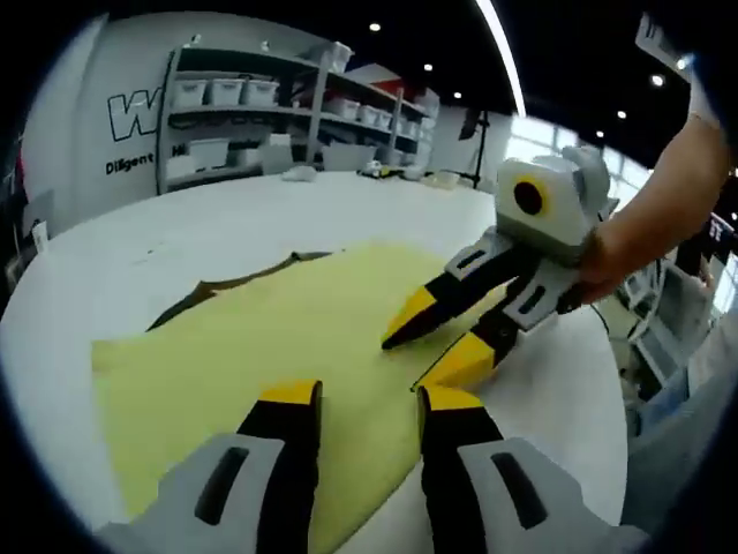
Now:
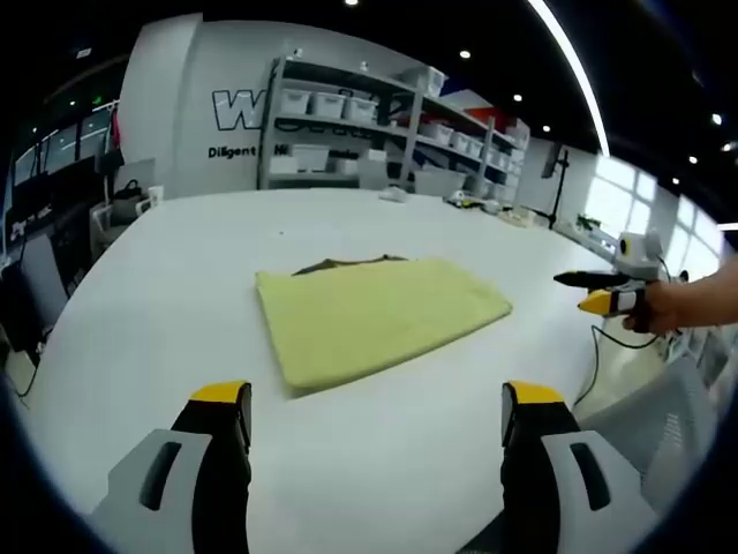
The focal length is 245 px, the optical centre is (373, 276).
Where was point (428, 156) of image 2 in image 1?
[334, 134]
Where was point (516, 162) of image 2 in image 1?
[427, 129]
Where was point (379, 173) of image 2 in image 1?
[283, 158]
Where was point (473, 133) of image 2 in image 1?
[381, 105]
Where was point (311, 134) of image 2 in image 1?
[209, 128]
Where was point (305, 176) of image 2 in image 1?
[204, 174]
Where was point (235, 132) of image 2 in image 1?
[131, 140]
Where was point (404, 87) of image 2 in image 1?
[307, 64]
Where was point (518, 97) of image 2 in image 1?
[428, 67]
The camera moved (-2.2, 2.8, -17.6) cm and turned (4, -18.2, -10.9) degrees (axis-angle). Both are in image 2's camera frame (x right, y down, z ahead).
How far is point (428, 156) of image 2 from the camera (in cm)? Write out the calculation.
In image 1: (334, 134)
Lens distortion: too large to triangulate
Depth ~ 338.3 cm
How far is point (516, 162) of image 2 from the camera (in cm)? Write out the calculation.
In image 1: (427, 129)
Lens distortion: too large to triangulate
Depth ~ 397.8 cm
